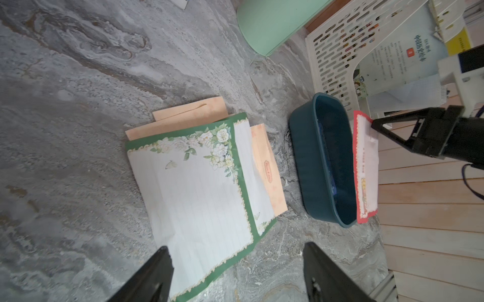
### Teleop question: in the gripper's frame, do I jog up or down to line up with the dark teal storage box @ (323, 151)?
down

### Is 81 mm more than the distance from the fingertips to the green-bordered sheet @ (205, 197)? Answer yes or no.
no

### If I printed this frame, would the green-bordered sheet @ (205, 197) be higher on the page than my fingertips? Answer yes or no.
yes

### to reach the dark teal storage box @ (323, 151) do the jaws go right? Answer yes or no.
yes

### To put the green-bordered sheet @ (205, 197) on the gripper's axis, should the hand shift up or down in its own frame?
down

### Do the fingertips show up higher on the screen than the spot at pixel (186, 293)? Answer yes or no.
yes

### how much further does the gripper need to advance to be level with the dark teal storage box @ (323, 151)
7.9 in

